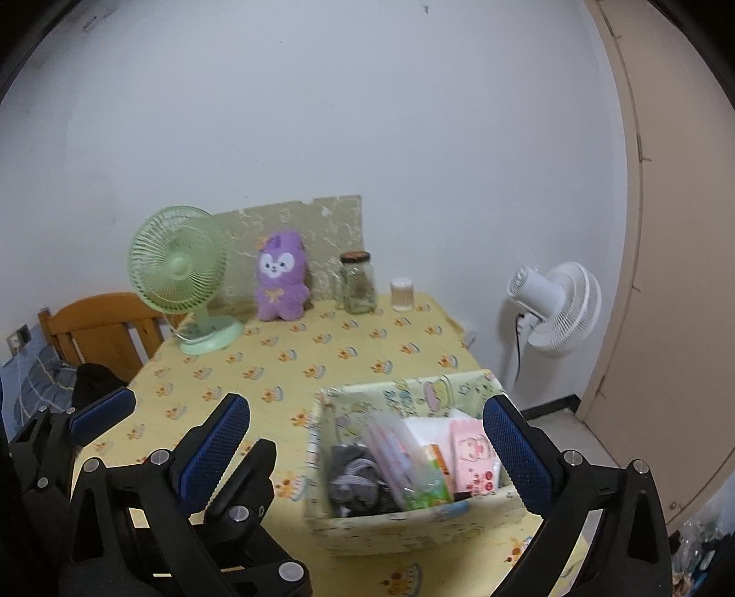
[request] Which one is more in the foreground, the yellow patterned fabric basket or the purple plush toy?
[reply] yellow patterned fabric basket
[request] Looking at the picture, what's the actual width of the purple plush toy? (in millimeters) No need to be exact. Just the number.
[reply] 123
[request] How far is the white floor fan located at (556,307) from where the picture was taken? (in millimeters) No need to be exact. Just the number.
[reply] 633
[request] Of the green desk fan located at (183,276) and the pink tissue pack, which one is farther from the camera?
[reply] green desk fan
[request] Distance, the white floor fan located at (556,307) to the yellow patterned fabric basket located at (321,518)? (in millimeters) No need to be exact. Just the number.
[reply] 739
